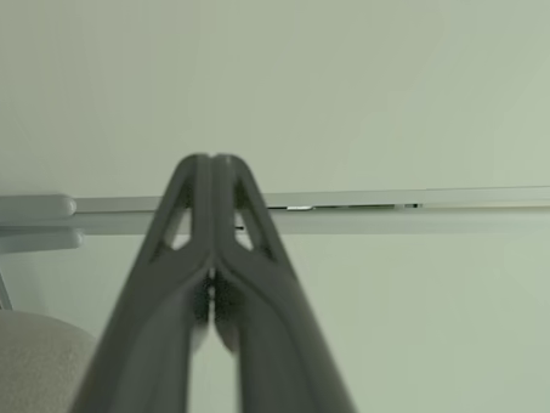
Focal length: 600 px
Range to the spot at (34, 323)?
0.729 metres
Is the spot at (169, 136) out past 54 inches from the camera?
no
